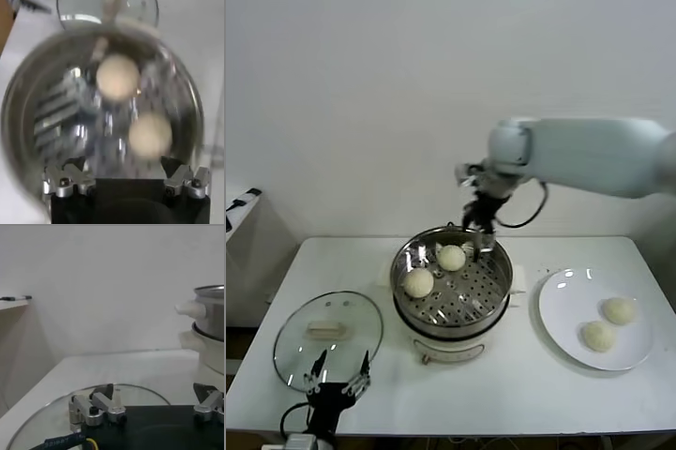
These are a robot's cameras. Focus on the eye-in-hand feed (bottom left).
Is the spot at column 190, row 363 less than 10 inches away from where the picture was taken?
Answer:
no
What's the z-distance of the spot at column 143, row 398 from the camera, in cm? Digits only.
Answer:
41.6
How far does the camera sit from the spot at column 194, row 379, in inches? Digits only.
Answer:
18.3
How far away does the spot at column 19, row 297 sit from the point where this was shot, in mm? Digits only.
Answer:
703
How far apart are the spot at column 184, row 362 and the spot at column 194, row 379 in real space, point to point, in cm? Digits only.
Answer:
10.9
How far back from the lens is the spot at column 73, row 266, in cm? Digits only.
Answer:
66.8
